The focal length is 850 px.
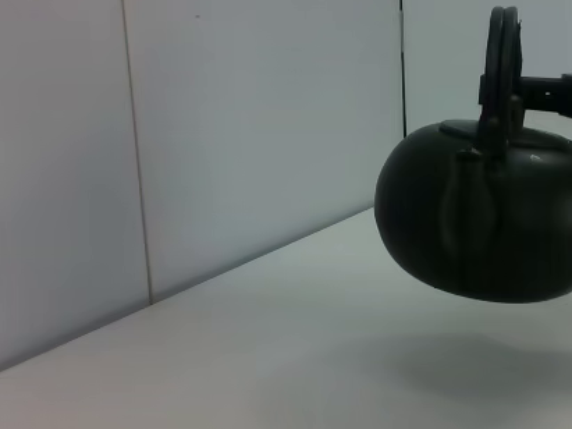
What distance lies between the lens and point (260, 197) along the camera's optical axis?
0.761 m

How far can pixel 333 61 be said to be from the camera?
32.65 inches

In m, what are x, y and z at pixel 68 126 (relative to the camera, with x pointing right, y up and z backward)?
(-0.147, 0.060, -0.585)

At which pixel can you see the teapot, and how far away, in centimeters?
[498, 211], 38.0 centimeters

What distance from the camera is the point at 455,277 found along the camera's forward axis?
0.398 meters

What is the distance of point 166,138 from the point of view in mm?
659

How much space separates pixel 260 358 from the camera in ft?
1.751

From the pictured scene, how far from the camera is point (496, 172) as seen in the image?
381 mm

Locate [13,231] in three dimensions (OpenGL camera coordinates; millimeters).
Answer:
(-175, -11, -561)

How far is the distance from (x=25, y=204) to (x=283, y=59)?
0.957 ft

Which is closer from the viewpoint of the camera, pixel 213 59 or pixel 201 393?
pixel 201 393

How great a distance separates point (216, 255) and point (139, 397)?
23.8cm

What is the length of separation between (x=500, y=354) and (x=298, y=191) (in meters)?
0.334

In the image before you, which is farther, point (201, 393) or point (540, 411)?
point (201, 393)

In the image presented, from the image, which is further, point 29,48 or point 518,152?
point 29,48

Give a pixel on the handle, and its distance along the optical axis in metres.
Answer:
(501, 73), 0.377 metres

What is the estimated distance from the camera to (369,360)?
0.517m

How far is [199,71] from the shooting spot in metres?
0.680

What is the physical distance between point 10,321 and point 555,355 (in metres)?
0.345
